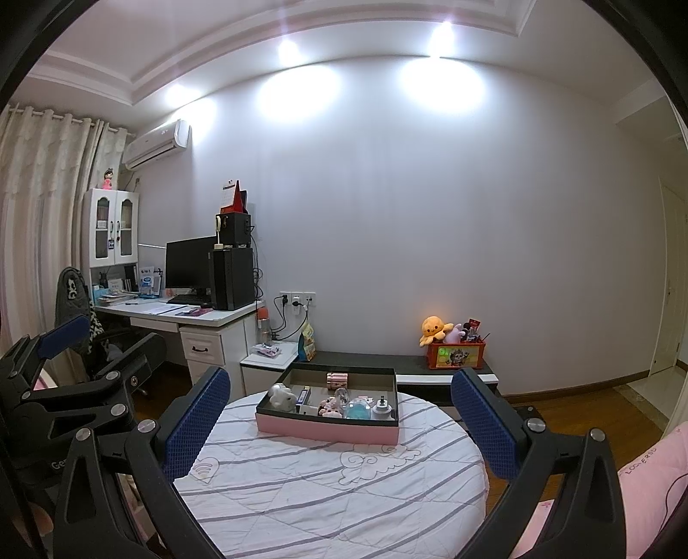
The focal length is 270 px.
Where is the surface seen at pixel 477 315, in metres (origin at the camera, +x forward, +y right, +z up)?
(1.459, 0.843, -0.127)

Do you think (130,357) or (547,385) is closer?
(130,357)

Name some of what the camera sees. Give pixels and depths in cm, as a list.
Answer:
- small teal dome (358, 411): 47.8 cm
- rose-gold cylinder (336, 379): 61.2 cm

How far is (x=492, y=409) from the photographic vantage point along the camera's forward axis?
8.2cm

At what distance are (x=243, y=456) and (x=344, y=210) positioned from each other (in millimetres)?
1410

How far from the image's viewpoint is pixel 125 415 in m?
0.07

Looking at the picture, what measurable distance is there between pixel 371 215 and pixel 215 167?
4.013 ft

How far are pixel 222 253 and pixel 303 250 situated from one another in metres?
0.50

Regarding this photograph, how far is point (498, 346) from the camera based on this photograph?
1.45 metres

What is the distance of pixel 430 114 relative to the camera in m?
1.33

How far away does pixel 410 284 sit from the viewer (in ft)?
4.97

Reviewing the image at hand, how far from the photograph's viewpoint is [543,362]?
1.39 metres

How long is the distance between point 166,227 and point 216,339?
50.64 inches

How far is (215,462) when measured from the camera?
0.35 metres

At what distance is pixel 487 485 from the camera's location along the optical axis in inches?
11.25

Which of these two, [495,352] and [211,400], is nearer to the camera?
[211,400]

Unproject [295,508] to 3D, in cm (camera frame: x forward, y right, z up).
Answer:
(27.7, -6.0, -29.7)

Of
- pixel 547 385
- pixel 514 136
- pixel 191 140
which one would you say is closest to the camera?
pixel 514 136
